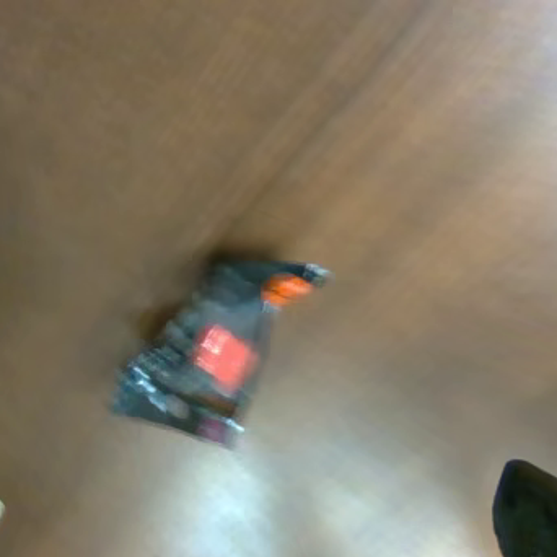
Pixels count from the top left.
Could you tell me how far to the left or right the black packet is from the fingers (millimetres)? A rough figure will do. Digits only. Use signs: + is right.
-31

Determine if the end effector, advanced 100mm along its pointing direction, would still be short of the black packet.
yes

